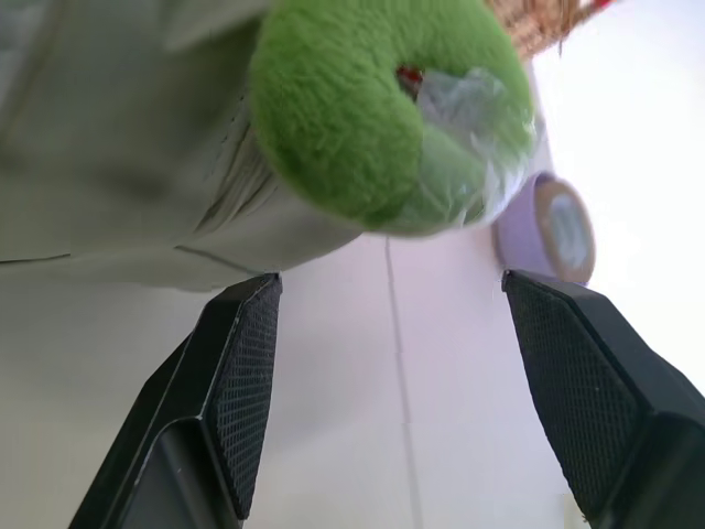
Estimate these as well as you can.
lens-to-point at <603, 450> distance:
6.4 cm.
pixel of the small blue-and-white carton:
Not in frame.
